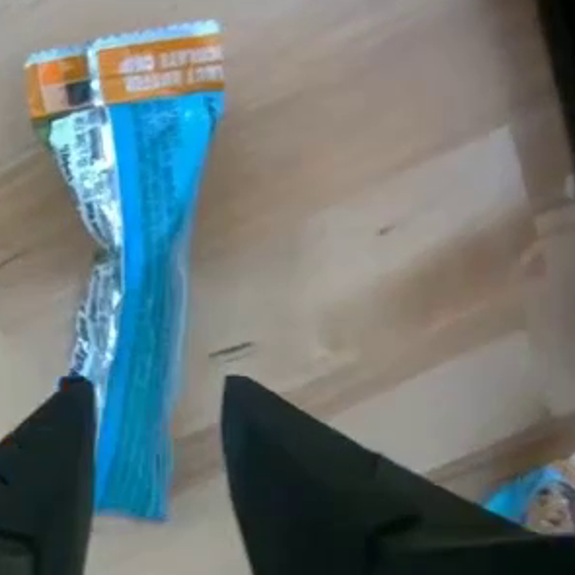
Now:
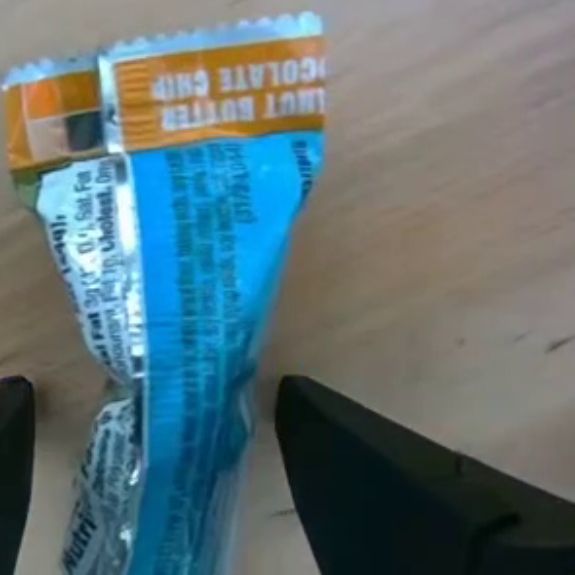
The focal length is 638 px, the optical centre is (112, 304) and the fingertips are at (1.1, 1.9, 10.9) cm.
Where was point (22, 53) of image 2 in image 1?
[33, 44]
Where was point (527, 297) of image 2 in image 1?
[361, 200]
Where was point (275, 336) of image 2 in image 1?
[201, 221]
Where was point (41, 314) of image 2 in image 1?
[48, 220]
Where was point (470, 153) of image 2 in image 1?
[319, 106]
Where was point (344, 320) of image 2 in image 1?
[245, 218]
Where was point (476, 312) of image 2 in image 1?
[329, 212]
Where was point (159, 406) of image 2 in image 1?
[130, 255]
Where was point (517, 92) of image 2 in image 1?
[350, 66]
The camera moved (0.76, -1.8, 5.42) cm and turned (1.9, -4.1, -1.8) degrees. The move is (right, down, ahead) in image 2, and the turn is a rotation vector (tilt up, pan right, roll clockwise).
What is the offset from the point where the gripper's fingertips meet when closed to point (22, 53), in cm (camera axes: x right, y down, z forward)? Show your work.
In image 1: (33, 44)
Lens distortion: small
Without the rotation = (33, 44) rotated by (-1.9, 4.1, 1.8) degrees = (87, 68)
Disparity in x = 87 − 22 = 65 px
Pixels from centre = 87 − 112 = -25 px
Depth = (focal length × move right − pixels from centre × move ahead) ÷ disparity = (638 × 0.76 − (-25) × 5.42) ÷ 65 = (484.88 − (-135.5)) ÷ 65 = 620.38 ÷ 65 = 9.5 cm
Right of the camera = (x − centre x) × depth ÷ focal length = (22 − 112) × 9.5 ÷ 638 = -1.3 cm
Down from the camera = (y − centre y) × depth ÷ focal length = (53 − 304) × 9.5 ÷ 638 = -3.7 cm
From the fingertips = (right, down, depth) − fingertips = (-1.3, -3.7, 9.5) − (1.1, 1.9, 10.9) = (-2.4, -5.6, -1.4) cm
Between the fingers? no
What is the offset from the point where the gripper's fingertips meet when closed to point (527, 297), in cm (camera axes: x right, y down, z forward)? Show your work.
In image 1: (361, 200)
Lens distortion: small
Without the rotation = (361, 200) rotated by (-1.9, 4.1, 1.8) degrees = (417, 227)
Disparity in x = 417 − 527 = -110 px
Pixels from centre = 417 − 112 = 305 px
Depth = (focal length × move right − pixels from centre × move ahead) ÷ disparity = (638 × 0.76 − 305 × 5.42) ÷ (-110) = (484.88 − 1653.1) ÷ (-110) = -1168.22 ÷ (-110) = 10.6 cm
Right of the camera = (x − centre x) × depth ÷ focal length = (527 − 112) × 10.6 ÷ 638 = 6.9 cm
Down from the camera = (y − centre y) × depth ÷ focal length = (297 − 304) × 10.6 ÷ 638 = -0.1 cm
From the fingertips = (right, down, depth) − fingertips = (6.9, -0.1, 10.6) − (1.1, 1.9, 10.9) = (5.8, -2.0, -0.3) cm
Between the fingers? no
